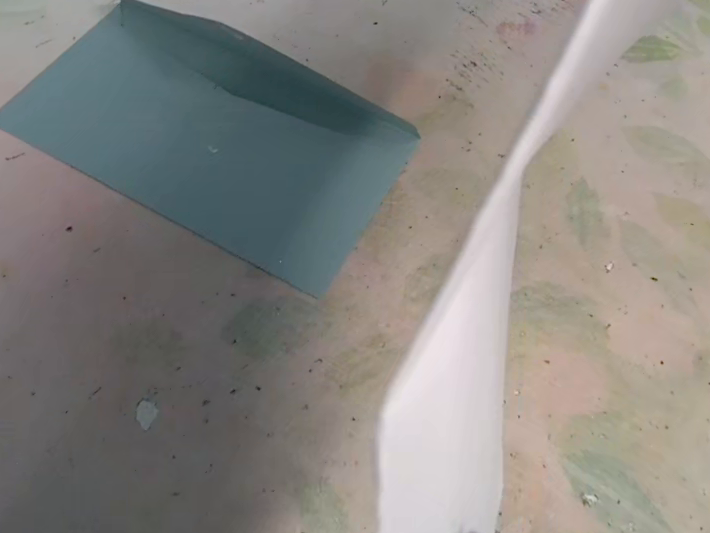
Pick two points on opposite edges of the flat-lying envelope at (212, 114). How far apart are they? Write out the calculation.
True size ~ 11.0 cm
Opposite edges: (159, 213), (253, 40)
Apparent size = sqrt((253 - 159)**2 + (213 - 40)**2) = 197 px
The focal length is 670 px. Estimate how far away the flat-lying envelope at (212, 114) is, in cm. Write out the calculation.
Distance from the camera = focal length * true size / apparent size = 670 * 11.0 / 197 = 37.4 cm
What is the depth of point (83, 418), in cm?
29.7
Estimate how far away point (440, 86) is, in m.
0.422
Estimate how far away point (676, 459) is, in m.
0.301
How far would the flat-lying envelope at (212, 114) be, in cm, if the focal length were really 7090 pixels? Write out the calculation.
Distance from the camera = focal length * true size / apparent size = 7090 * 11.0 / 197 = 395.9 cm
